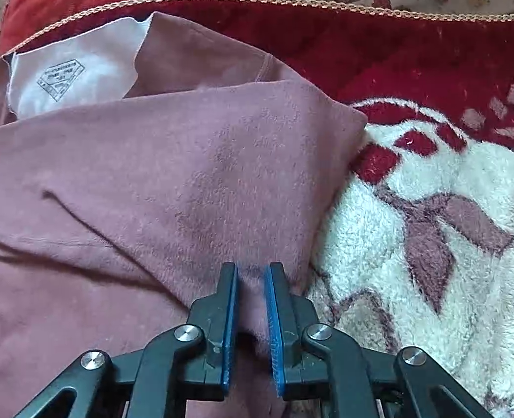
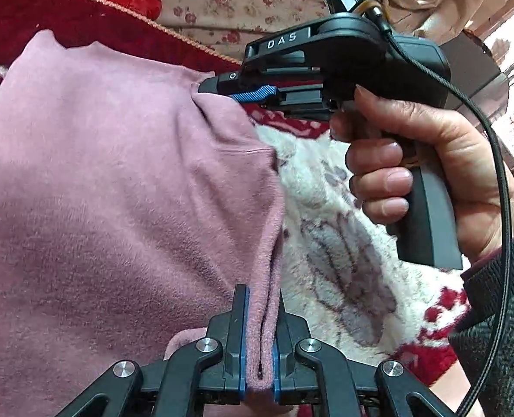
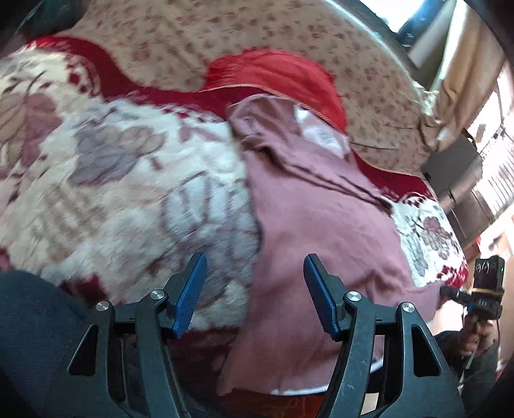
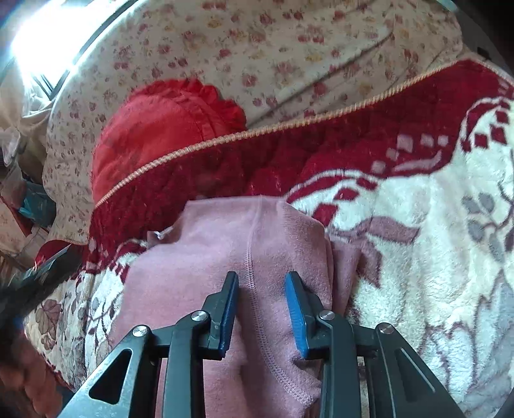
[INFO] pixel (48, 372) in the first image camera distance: 11.1 centimetres
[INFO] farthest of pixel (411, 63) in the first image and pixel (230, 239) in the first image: pixel (411, 63) in the first image
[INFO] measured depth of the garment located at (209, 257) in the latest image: 14.3 centimetres
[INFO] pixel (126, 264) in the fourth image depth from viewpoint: 24.6 centimetres
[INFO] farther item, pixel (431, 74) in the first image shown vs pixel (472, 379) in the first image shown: pixel (431, 74) in the first image shown
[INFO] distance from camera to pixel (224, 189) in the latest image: 23.3 centimetres
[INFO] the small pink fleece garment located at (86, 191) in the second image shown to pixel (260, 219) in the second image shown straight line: 9.2 centimetres
